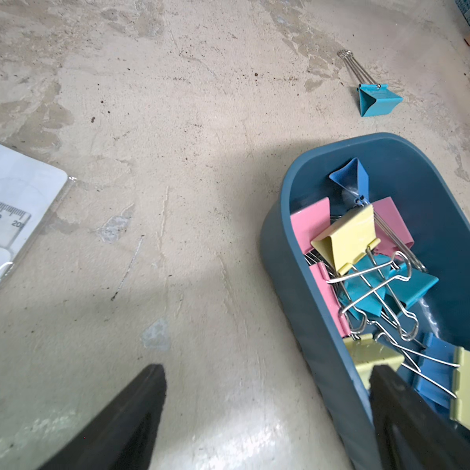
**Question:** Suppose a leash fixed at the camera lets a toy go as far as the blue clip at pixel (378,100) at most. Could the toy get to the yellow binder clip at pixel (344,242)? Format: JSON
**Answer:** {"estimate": "yes"}

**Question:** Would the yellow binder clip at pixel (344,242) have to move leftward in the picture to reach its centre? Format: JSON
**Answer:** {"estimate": "yes"}

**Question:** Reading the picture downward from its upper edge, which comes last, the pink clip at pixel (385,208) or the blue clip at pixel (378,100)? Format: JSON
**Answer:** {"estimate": "the pink clip"}

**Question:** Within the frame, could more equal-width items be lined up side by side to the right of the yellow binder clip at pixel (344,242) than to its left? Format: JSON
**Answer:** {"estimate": "no"}

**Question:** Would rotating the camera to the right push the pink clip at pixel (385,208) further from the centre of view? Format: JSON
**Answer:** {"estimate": "no"}

